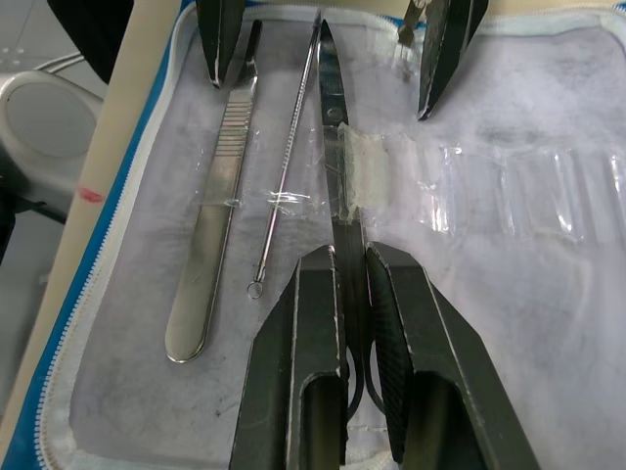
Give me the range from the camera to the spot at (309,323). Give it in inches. 2.6
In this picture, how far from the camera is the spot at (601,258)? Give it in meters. 0.114
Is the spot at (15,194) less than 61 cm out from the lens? yes
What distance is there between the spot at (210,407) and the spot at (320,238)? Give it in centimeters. 5.5
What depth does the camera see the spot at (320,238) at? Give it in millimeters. 116
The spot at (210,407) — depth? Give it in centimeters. 10.0
